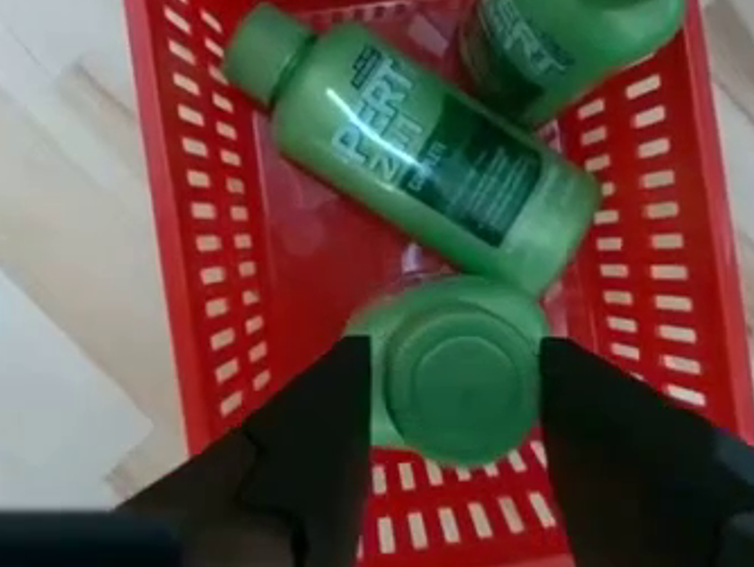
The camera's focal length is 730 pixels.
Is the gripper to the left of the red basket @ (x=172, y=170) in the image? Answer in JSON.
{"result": false}
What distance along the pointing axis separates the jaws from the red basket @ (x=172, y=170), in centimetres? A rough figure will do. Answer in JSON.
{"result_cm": 4}
